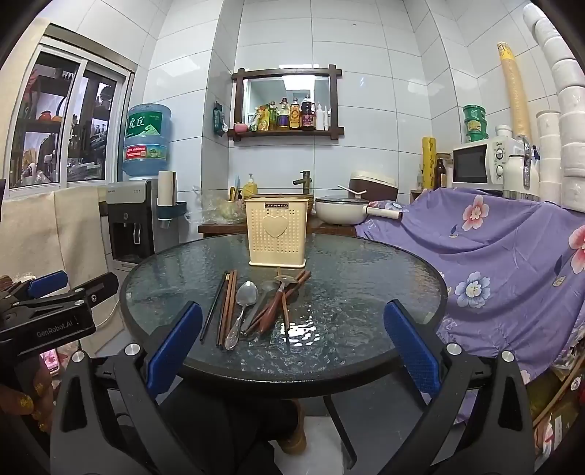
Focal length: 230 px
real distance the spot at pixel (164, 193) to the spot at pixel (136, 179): 219 millimeters
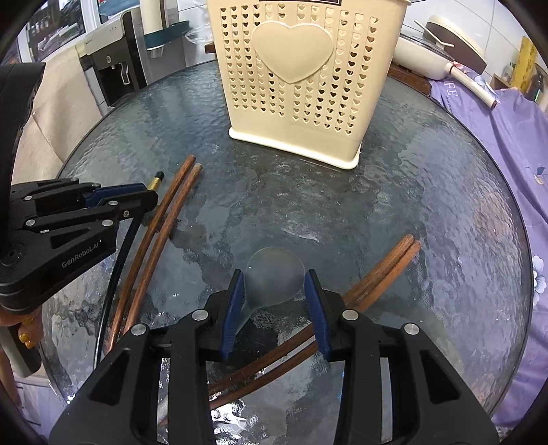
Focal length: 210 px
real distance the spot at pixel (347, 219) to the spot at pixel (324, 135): 73 millimeters
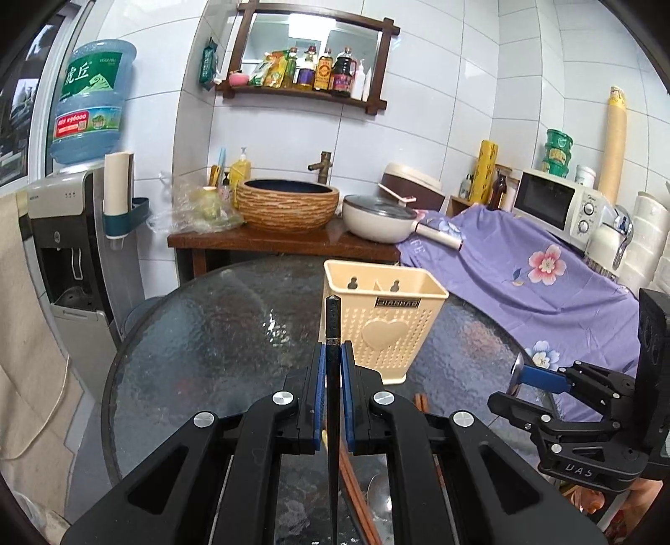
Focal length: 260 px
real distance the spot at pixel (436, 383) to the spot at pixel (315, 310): 259 millimeters
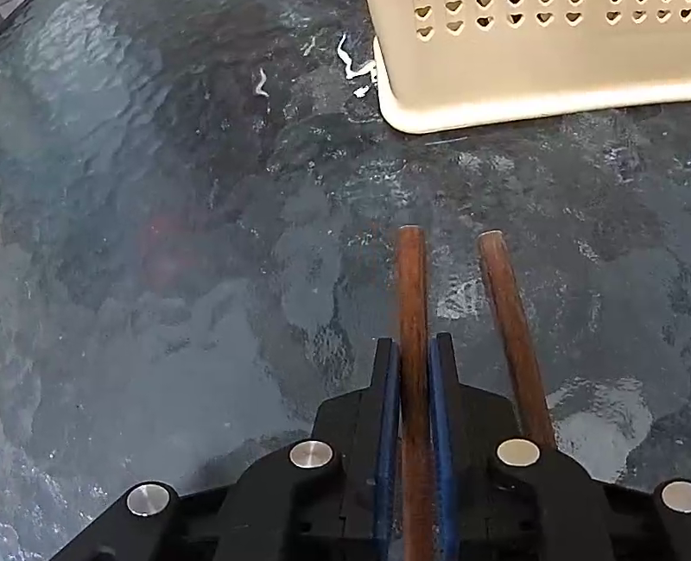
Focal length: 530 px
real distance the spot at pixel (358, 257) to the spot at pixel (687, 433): 102 millimeters
